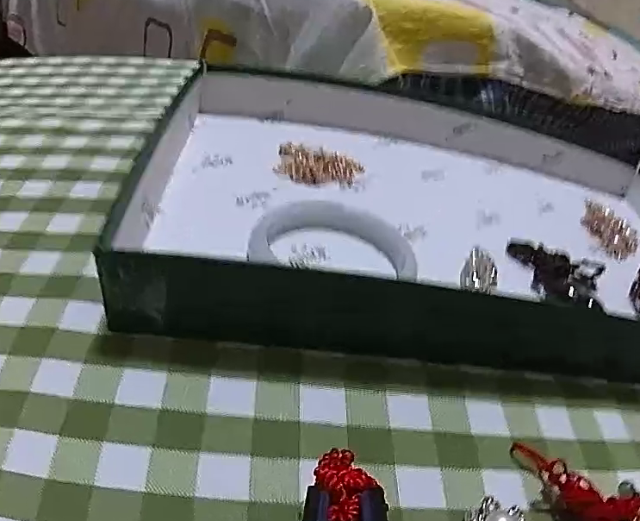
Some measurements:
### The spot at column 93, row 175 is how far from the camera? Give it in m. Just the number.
0.255

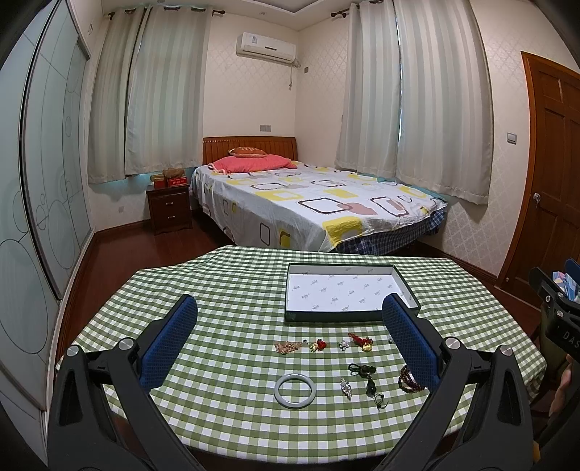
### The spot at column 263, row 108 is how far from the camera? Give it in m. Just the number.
2.685

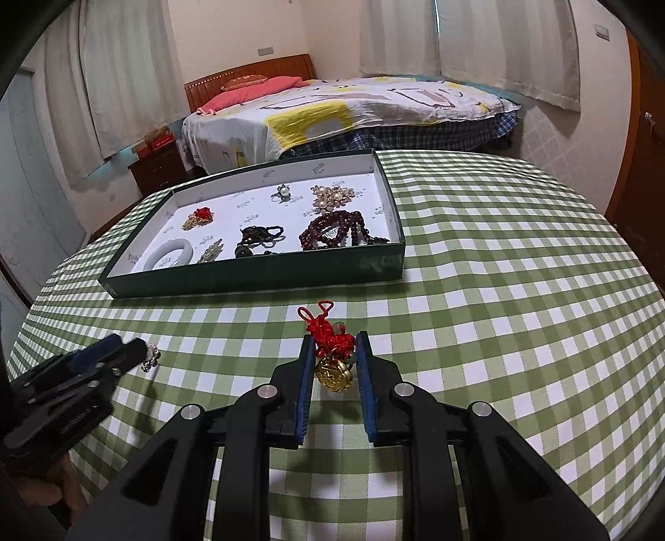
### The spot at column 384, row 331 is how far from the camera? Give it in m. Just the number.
0.162

